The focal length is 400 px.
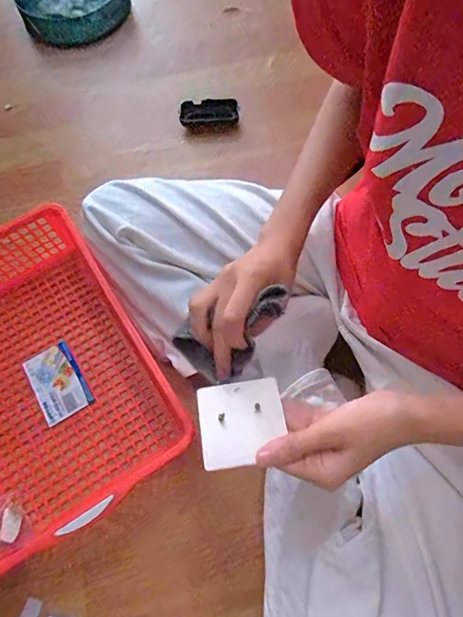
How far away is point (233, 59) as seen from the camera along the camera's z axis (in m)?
0.825

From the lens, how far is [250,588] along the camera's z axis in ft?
1.559

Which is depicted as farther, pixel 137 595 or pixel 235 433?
pixel 137 595

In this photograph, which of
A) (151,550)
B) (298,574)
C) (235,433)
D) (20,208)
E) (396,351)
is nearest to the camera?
(235,433)

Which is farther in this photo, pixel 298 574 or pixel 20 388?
pixel 20 388

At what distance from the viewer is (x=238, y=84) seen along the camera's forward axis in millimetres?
818

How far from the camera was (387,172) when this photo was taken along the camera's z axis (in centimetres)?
29.4

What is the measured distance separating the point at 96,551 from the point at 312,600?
0.922 feet

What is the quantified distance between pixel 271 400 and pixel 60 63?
856 mm

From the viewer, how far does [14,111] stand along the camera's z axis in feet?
2.618

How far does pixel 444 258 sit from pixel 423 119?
0.112 metres

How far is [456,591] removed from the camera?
34.8 cm

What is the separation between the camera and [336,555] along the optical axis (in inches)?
13.81

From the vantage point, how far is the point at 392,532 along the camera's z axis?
0.362 m

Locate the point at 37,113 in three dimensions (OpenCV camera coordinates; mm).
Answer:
(-369, -370, 765)

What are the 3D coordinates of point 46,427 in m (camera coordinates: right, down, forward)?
(-0.261, 0.169, 0.562)

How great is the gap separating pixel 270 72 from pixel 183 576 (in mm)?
895

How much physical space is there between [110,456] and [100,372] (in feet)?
0.393

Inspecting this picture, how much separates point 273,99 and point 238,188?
40.6 centimetres

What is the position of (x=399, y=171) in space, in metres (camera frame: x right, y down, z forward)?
(0.122, -0.100, 0.289)

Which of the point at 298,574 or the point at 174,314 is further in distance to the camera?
the point at 174,314

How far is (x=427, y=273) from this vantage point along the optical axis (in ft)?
1.103

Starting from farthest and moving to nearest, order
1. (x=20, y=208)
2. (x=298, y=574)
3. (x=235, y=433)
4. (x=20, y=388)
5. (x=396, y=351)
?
1. (x=20, y=208)
2. (x=20, y=388)
3. (x=396, y=351)
4. (x=298, y=574)
5. (x=235, y=433)
